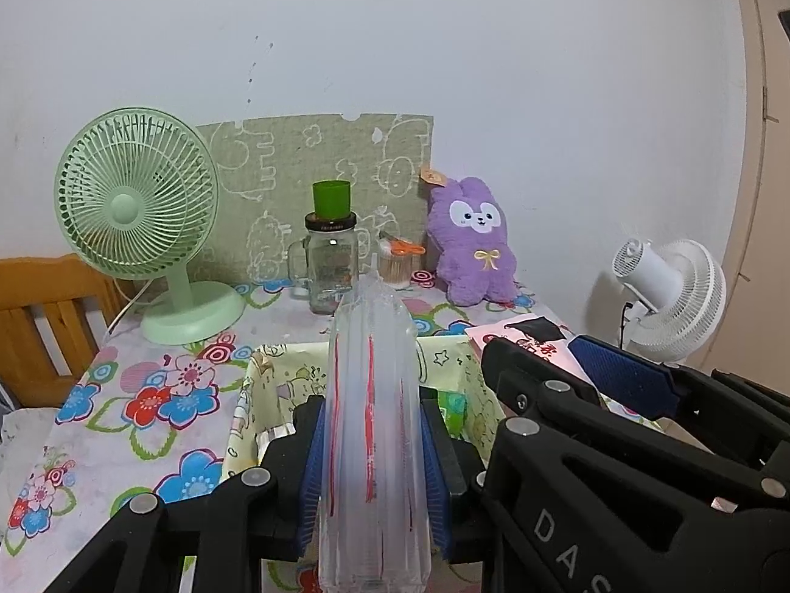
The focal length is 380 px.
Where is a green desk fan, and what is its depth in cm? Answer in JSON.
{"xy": [136, 193], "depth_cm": 33.5}
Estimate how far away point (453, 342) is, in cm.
32.0
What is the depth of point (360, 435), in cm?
9.7
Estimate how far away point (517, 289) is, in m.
0.617
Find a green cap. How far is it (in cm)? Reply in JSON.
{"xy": [332, 196], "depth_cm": 48.0}
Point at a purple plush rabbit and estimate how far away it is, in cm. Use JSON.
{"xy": [467, 223], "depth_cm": 56.3}
